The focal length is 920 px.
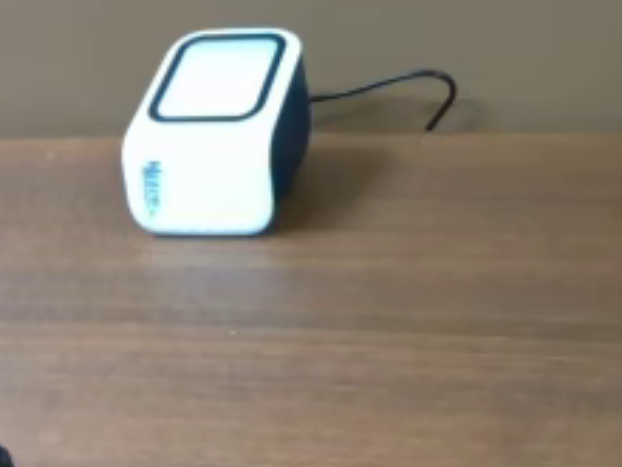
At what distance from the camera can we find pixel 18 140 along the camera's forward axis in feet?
2.406

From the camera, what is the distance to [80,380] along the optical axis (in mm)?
451

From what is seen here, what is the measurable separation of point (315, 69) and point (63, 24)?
0.188 metres

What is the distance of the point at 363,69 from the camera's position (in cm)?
64.4

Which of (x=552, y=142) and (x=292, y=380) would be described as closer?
(x=292, y=380)

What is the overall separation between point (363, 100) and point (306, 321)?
0.793 ft

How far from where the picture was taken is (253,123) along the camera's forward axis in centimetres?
53.0

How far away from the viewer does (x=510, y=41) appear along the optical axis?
602mm

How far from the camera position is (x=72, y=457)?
40.6cm

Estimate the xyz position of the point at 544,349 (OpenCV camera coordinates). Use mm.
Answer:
(106, 53, 412)

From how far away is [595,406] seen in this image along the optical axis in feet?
1.229

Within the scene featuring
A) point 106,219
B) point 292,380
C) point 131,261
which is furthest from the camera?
point 106,219

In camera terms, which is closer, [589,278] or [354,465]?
[354,465]

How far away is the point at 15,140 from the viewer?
2.407 ft

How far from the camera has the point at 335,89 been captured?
65.8 cm

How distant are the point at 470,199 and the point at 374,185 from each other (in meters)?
0.066

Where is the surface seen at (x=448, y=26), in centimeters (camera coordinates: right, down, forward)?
(9.3, -14.0, 61.0)

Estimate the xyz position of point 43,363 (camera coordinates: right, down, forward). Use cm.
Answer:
(-12.4, 6.0, 46.7)

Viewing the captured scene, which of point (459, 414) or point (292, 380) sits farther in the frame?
point (292, 380)

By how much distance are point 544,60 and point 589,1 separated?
0.051 metres

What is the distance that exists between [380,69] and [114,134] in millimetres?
218

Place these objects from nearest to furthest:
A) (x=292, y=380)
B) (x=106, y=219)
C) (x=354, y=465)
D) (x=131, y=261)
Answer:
(x=354, y=465)
(x=292, y=380)
(x=131, y=261)
(x=106, y=219)

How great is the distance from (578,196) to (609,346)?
0.142 metres
